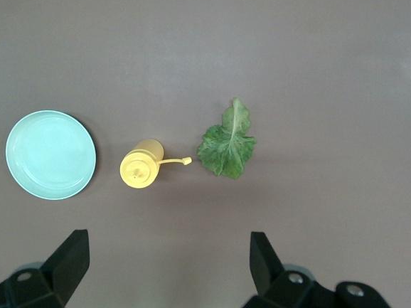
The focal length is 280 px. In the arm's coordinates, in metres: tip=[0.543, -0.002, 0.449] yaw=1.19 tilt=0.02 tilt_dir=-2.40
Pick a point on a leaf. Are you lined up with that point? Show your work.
Leaf: pixel (227, 145)
Spot straight below the gripper: (187, 144)
Gap right in the image: about 0.085 m
Gap up in the image: about -0.003 m
Image right, in the arm's axes = (cos(yaw), sin(yaw)) = (cos(1.19), sin(1.19)) = (0.372, 0.928)
Image up, in the arm's axes = (-sin(yaw), cos(yaw)) = (-0.928, 0.372)
Move = gap right * image right + gap up * image up = 0.085 * (0.372, 0.928) + (-0.003) * (-0.928, 0.372) = (0.034, 0.078) m
New position = tip + move = (0.543, -0.002) + (0.034, 0.078) = (0.577, 0.076) m
Distance to move = sqrt(0.034^2 + 0.078^2) = 0.085 m
Lined up (within 0.02 m)? 0.085 >= 0.02, so no
